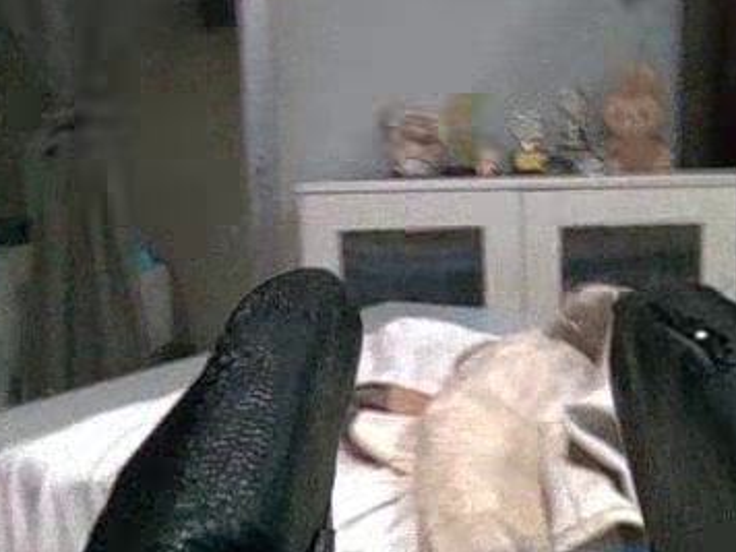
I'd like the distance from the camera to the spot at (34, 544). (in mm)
604 mm
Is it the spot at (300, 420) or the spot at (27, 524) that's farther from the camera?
The spot at (27, 524)
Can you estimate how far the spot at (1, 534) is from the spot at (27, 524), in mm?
33 mm
